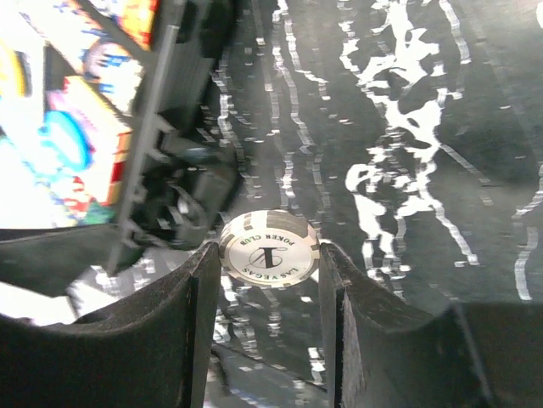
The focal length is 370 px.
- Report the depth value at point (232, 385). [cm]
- ~45.0 cm
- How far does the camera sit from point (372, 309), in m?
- ~0.077 m
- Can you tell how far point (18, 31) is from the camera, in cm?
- ~31.1 cm
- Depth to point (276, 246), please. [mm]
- ~137 mm
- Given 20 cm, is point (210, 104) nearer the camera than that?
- No
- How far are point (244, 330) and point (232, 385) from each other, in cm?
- ~11.4 cm
